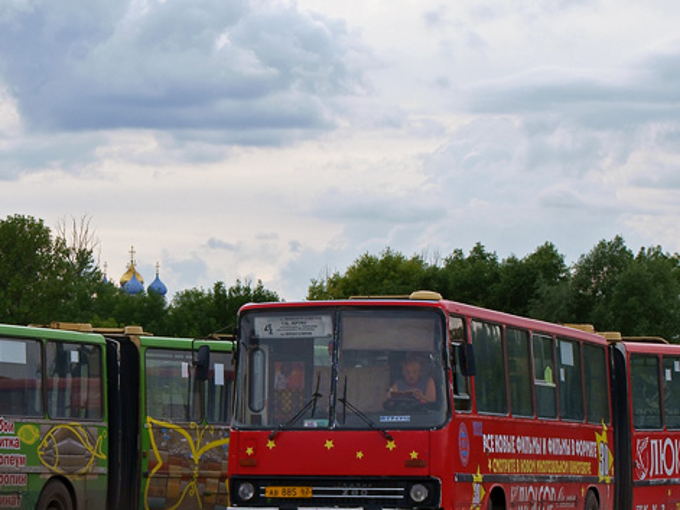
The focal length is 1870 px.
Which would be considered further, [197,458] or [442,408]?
[197,458]

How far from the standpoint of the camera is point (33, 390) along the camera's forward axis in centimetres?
2540

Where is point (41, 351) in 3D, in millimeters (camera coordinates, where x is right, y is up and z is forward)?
(-4121, -1338, 25621)

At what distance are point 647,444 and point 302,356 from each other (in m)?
9.27

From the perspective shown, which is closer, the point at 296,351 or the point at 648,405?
the point at 296,351

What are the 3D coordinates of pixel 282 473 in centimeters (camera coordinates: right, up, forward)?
(-59, -222, 1907)

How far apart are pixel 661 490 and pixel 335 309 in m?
9.68

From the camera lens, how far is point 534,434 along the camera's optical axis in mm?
22364

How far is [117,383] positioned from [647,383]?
7.69 metres

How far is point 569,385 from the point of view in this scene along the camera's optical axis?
24.3m

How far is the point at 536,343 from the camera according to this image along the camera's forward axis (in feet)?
75.0

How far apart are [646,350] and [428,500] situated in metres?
9.55

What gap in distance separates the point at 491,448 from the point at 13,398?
753 cm

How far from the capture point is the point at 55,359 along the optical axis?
2592 centimetres

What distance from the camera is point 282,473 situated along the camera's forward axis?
19065 millimetres

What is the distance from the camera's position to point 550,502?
23013mm

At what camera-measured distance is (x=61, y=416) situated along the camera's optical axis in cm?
2594

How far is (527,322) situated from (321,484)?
15.0 feet

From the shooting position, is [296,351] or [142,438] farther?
[142,438]

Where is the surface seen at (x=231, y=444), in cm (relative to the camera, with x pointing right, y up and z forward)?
(-113, -198, 1957)

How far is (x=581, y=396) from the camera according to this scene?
24.8 m
